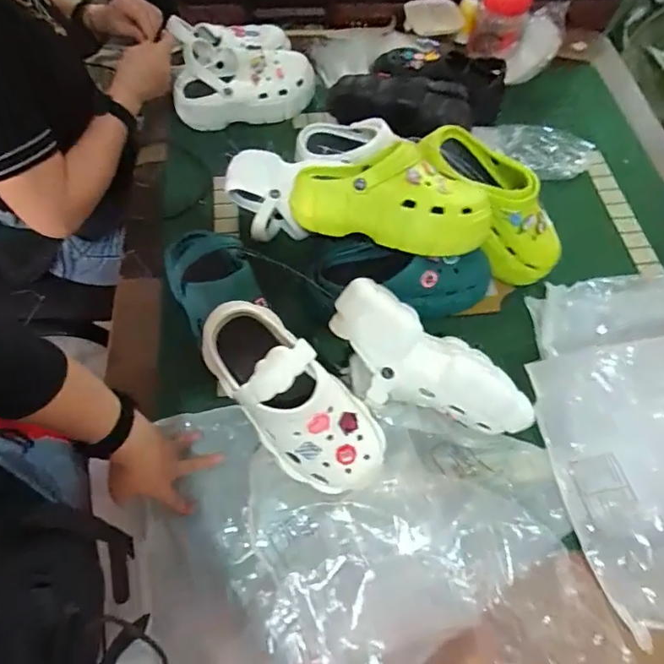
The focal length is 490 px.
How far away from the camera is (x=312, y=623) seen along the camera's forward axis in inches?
19.93

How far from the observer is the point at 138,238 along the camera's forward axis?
787 millimetres

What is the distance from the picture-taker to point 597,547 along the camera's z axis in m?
0.598

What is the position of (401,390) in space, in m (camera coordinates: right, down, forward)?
(0.080, 0.068, 0.596)

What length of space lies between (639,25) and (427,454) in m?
1.179

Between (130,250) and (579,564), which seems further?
(130,250)

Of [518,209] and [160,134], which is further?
[160,134]

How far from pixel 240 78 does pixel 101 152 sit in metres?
0.283

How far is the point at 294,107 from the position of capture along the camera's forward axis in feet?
2.813

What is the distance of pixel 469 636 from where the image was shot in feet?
1.812

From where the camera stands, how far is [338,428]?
1.814 ft

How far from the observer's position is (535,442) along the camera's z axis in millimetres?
652

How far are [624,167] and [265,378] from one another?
77.7cm

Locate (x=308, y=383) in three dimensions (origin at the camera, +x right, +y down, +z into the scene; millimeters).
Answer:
(-28, 58, 568)

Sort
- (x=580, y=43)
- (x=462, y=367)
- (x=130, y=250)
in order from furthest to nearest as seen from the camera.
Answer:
(x=580, y=43), (x=130, y=250), (x=462, y=367)

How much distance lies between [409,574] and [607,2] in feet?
3.853

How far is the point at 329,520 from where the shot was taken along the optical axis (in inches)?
23.64

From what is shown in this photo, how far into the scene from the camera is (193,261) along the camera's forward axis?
0.612 metres

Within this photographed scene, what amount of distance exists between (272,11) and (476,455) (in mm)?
898

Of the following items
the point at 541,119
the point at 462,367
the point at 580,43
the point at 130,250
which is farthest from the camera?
the point at 580,43

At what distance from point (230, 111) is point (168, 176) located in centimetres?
16.1

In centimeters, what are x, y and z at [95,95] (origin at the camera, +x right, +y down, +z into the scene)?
(-49.2, -48.9, 95.7)

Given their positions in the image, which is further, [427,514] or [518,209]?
[518,209]
